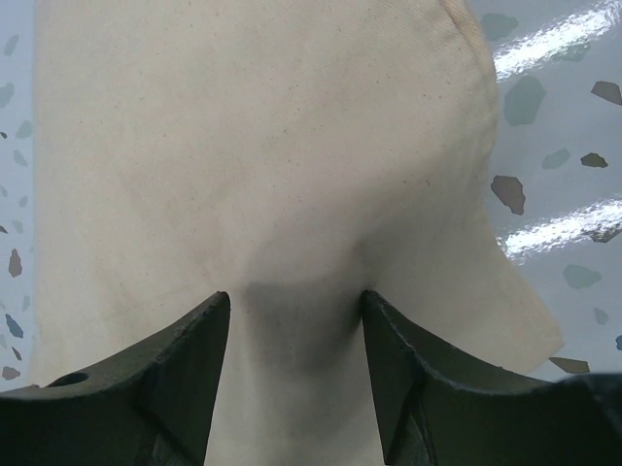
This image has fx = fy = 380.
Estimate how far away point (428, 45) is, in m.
0.12
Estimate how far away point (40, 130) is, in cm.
18.2
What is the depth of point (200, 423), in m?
0.11
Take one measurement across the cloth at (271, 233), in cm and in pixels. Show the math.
True span ≈ 22.9 cm
Opposite edges: (36, 233), (492, 233)
Span in pixels = 492 − 36 = 456 px
